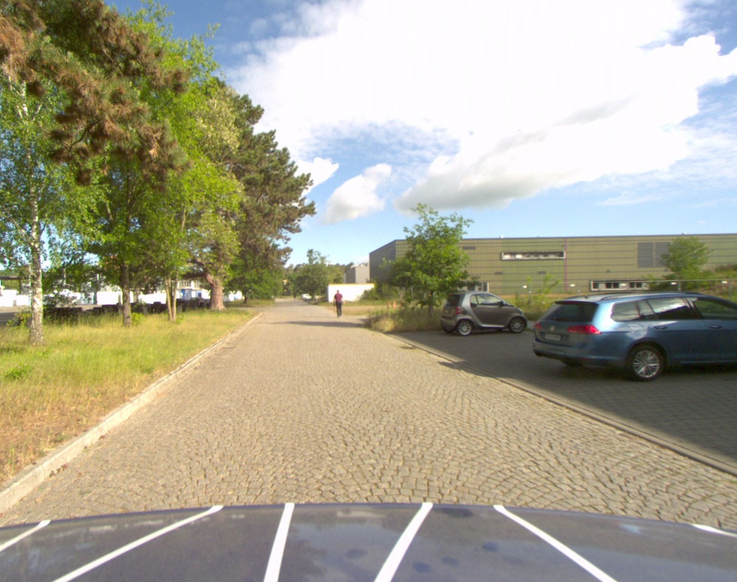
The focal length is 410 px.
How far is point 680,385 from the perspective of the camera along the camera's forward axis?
810cm

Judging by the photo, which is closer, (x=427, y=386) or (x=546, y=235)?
(x=427, y=386)

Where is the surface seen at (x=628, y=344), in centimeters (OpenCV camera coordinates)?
(415, 90, 773)

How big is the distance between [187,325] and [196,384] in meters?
10.4

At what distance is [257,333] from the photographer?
17.1 meters

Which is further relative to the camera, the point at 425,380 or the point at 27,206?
the point at 27,206

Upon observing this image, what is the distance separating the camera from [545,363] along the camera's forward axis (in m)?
8.66

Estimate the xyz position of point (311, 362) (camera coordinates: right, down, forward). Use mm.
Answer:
(-1460, 1724, 9751)

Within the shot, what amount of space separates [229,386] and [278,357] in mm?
3492

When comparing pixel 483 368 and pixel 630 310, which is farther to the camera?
pixel 483 368

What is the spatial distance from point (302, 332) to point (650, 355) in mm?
12165

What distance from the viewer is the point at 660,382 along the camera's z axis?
27.1ft

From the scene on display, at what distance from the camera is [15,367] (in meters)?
6.15

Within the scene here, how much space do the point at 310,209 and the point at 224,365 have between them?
71.4 ft

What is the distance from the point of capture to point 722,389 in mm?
7844

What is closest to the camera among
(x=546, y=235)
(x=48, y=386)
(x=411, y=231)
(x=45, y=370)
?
(x=48, y=386)

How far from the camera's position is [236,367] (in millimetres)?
9182

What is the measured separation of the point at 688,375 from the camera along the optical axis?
8.19m

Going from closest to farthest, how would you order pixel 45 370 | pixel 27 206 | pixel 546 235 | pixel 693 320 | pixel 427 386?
1. pixel 45 370
2. pixel 427 386
3. pixel 693 320
4. pixel 27 206
5. pixel 546 235

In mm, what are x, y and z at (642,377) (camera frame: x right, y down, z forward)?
(4371, 1448, 7745)

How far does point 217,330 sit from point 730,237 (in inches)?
3747

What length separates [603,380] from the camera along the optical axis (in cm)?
857

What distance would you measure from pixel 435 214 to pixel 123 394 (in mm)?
15060
